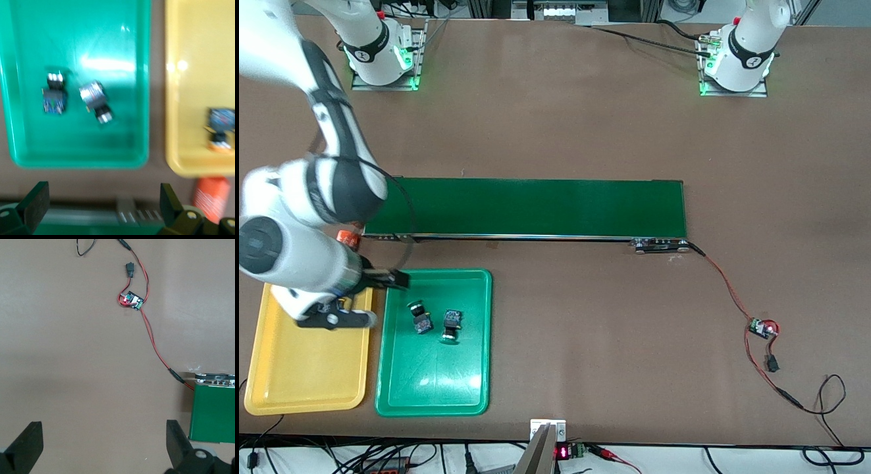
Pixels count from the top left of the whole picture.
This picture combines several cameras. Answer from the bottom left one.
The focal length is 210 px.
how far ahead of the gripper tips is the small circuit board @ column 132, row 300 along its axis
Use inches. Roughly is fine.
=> Something like 17 in.
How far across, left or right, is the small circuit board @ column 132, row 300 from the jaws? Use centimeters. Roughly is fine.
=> Roughly 5 cm right for the small circuit board @ column 132, row 300.
